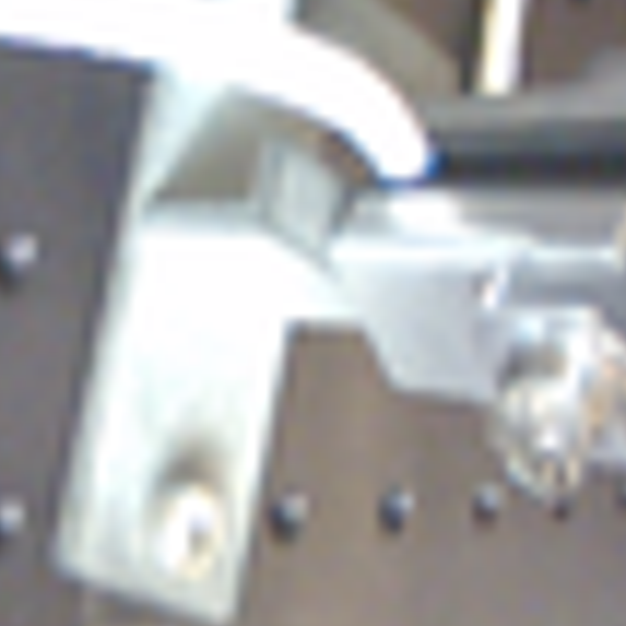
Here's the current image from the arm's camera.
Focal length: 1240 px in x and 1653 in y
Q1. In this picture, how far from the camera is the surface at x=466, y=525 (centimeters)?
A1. 21.7 cm.

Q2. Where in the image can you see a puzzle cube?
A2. Not found.

